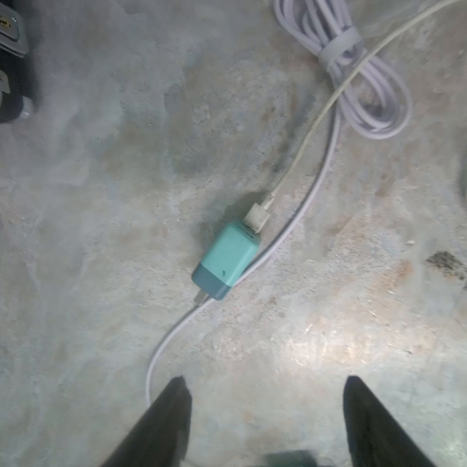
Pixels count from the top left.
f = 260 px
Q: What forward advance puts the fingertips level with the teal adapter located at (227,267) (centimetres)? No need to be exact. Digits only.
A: 8
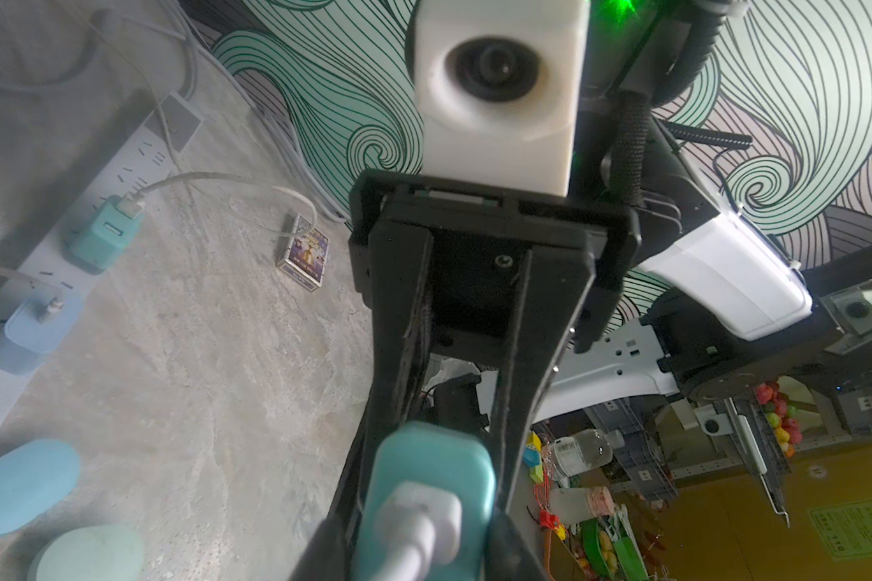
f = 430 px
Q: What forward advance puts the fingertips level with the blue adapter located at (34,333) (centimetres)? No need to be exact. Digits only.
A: 15
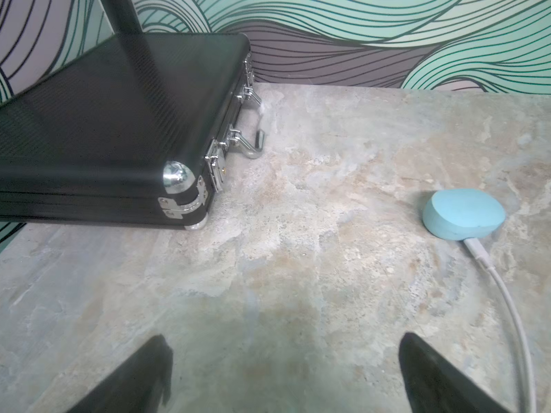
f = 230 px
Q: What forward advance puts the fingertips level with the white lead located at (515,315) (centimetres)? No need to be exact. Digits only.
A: 5
